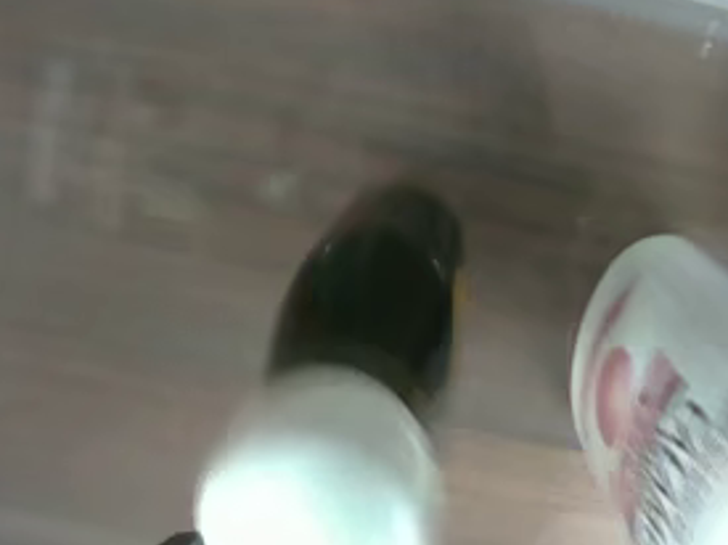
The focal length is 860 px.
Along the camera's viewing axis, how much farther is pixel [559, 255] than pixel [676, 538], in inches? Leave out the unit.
3

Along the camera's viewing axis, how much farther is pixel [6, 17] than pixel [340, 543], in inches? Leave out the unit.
4

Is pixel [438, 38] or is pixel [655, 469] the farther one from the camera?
pixel [438, 38]

